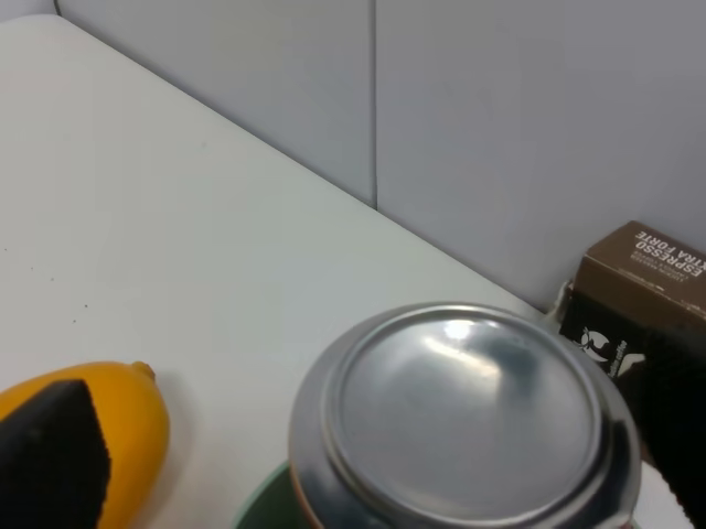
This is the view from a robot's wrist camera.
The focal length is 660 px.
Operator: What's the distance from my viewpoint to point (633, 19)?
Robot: 17.7 centimeters
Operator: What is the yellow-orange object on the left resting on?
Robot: It is resting on a white surface.
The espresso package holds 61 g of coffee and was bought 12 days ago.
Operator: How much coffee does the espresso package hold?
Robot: The espresso package holds 61 g of coffee.
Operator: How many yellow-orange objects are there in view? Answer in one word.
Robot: One
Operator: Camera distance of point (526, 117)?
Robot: 22.2 centimeters
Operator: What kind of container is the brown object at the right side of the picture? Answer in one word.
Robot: Box
